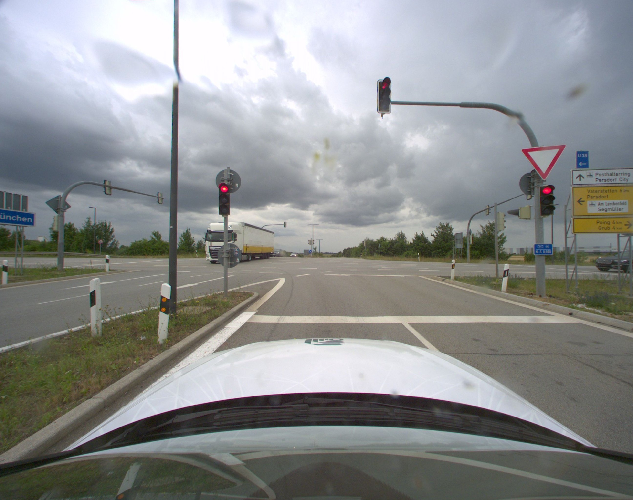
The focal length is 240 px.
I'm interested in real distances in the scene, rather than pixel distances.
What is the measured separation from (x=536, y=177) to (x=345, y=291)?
7.10 metres

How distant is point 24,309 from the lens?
611cm

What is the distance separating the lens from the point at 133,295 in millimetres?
7812

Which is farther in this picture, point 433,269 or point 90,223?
point 90,223

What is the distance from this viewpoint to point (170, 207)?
191 inches

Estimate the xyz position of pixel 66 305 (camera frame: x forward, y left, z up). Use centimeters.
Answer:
(657, 705, -154)

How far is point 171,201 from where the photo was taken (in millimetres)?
4869

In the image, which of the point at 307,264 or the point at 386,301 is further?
the point at 307,264

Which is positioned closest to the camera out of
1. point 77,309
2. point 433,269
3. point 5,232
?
point 77,309

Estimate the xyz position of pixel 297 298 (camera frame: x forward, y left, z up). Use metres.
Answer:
(7.42, 0.74, -1.54)

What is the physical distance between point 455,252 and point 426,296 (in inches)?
1406

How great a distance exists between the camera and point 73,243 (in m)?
38.5

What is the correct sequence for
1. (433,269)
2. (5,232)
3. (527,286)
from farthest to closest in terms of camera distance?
1. (5,232)
2. (433,269)
3. (527,286)

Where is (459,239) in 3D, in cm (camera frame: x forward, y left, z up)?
(3165, -1853, 119)

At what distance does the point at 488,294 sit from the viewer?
7.88 meters

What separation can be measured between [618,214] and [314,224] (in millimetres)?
42721

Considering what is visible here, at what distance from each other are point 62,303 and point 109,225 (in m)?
43.2

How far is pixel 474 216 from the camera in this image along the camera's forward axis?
2756cm

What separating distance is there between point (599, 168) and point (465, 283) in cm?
594

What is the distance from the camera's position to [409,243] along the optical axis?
1809 inches

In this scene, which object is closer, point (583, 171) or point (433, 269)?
point (583, 171)

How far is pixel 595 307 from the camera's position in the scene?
572cm

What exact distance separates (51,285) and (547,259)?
48.5 m
